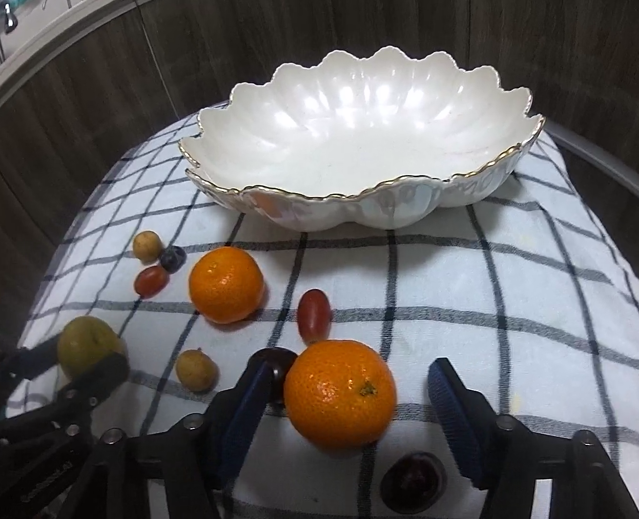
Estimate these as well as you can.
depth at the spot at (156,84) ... 46.9 cm
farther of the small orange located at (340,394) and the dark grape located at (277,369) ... the dark grape
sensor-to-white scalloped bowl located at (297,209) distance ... 13.9 cm
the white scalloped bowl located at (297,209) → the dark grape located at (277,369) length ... 7.3 cm
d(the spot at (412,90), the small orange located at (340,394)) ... 31.0 cm
